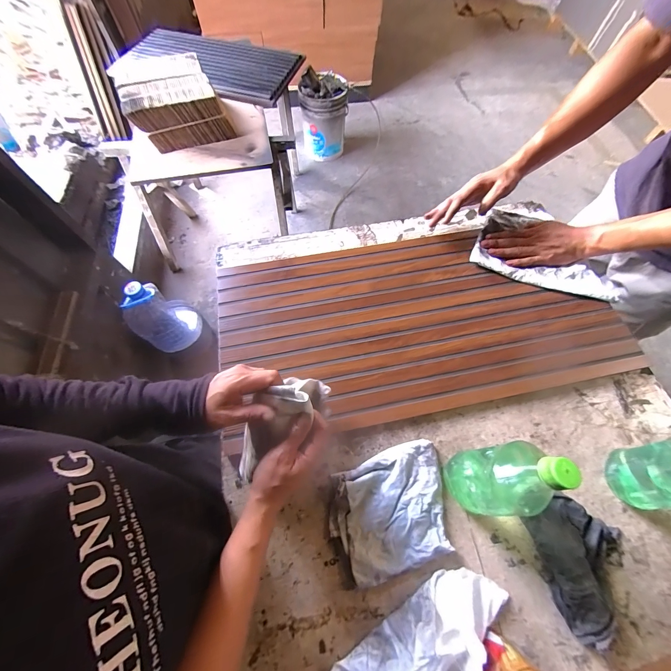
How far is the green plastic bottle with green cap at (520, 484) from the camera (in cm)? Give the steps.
Opposite edges: (443, 478), (582, 478)
Actual span ≈ 17.4 cm
Span in pixels = 582 - 443 = 139 px
Focal length ≈ 290 px
Depth = focal length · actual span / span in pixels = 290 · 17.4 / 139 = 36.3 cm
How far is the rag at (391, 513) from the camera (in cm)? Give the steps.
Opposite edges: (330, 538), (443, 488)
Actual span ≈ 18.3 cm
Span in pixels = √((443 - 330)² + (538 - 488)²) = 124 px
Depth = focal length · actual span / span in pixels = 290 · 18.3 / 124 = 42.8 cm
